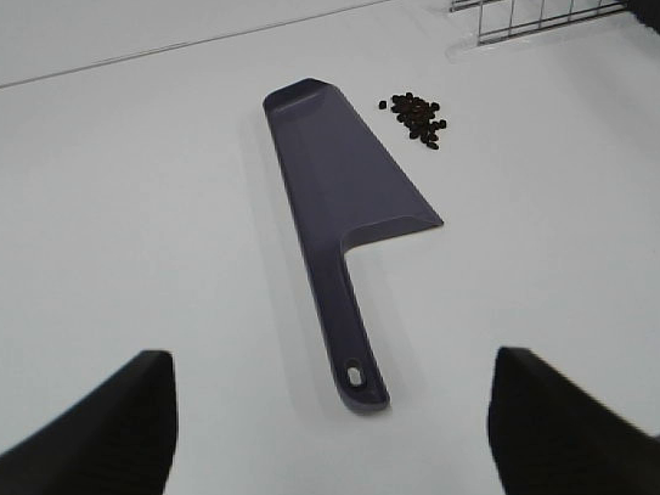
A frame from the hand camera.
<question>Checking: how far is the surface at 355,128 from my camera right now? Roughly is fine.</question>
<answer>Roughly 22 inches.</answer>
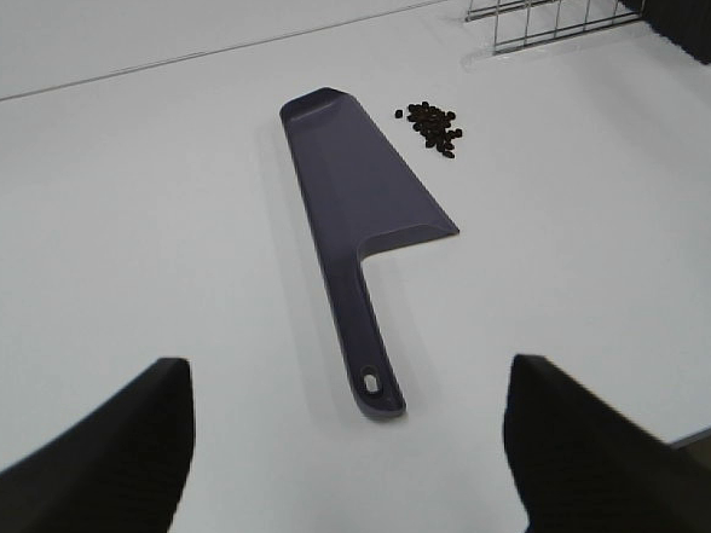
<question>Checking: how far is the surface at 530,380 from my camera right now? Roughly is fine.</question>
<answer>Roughly 4 inches.</answer>
